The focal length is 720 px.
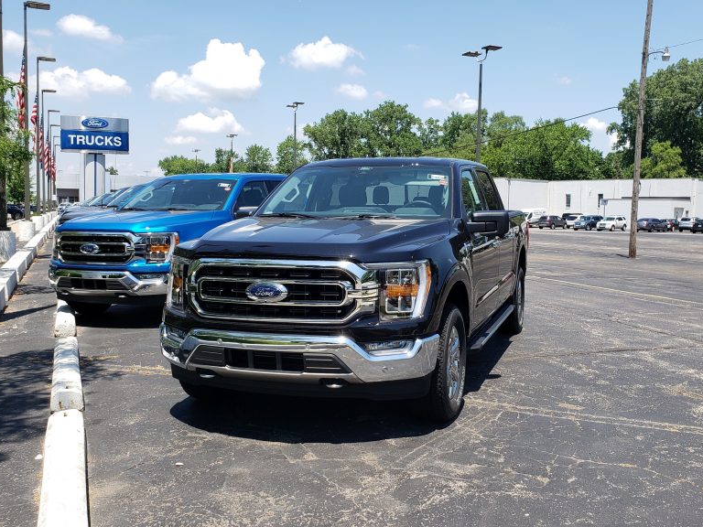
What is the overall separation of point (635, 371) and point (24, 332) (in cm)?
684

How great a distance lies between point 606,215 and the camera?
72.1 m

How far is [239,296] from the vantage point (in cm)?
467

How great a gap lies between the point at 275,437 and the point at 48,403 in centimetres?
202

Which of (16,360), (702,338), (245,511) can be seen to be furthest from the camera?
(702,338)

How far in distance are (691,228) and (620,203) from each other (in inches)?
438

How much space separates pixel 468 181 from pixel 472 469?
2.98 metres

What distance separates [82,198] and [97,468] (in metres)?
40.4

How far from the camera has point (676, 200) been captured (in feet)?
224

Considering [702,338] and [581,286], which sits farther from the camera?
[581,286]

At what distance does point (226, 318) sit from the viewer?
466 centimetres

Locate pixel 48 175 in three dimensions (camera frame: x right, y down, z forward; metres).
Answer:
(-27.58, -8.04, 67.08)

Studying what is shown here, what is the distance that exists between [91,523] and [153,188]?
25.5 feet

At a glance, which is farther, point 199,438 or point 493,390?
point 493,390

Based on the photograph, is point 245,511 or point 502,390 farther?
point 502,390

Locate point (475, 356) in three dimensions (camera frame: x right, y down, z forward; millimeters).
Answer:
(1272, 952, 7352)

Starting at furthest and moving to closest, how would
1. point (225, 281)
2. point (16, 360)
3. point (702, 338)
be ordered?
point (702, 338) → point (16, 360) → point (225, 281)

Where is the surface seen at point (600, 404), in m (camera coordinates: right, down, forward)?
(1.96, 1.12, 5.62)

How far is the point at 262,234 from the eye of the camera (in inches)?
195

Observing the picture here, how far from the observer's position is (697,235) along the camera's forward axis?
169 ft

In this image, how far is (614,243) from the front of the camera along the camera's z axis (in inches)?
1458

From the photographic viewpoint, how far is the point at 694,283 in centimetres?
1578

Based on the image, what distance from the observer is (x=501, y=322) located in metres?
7.01
